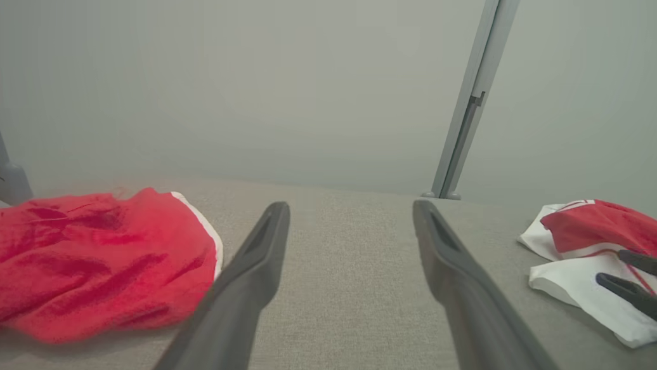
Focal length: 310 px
Between point 413,324 and the red garment seen at 78,263, which is nearer the lens?

the red garment seen at 78,263

how far away is the jersey seen at 604,231 from the camera in this shot

280 mm

Which one is closer up, point 423,130 or point 255,16?

point 255,16

Which lies at a shorter distance from the camera: point 484,80 or point 429,365?

point 429,365

What's the distance from my viewpoint to point 110,127?

666 mm

Can you tell how far point 345,178 is from the camera?

748 mm

Estimate the real-world distance between the red garment seen at 78,263 and the jersey seen at 604,231.

438 mm

